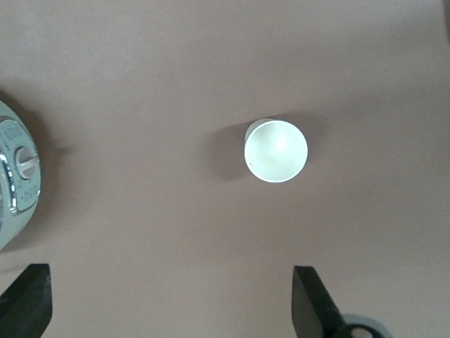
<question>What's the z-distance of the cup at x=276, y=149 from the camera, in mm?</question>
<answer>514 millimeters or so.</answer>
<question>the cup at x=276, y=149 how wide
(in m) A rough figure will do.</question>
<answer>About 0.08 meters across.</answer>
